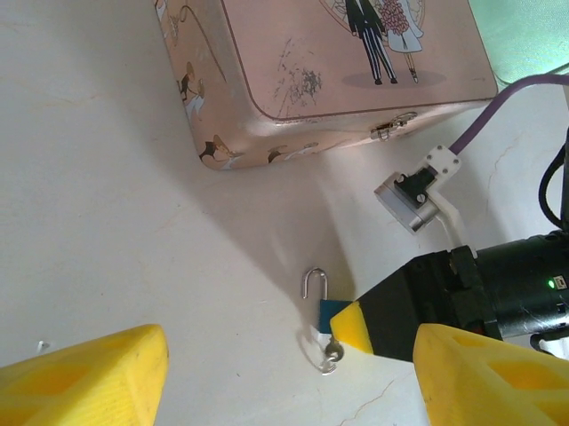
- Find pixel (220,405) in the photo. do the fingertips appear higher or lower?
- In the photo, the fingertips appear higher than pixel (220,405).
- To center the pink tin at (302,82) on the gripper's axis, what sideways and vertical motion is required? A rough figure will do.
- Shift 1 centimetre right and 5 centimetres up.
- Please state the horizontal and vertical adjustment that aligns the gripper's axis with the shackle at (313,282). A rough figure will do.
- The gripper should go 2 centimetres right and 9 centimetres down.
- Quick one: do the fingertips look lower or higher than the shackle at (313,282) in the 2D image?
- In the 2D image, the fingertips appear lower than the shackle at (313,282).
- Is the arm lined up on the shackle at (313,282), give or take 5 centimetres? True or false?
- False.
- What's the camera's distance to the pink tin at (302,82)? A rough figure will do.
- 19 centimetres.
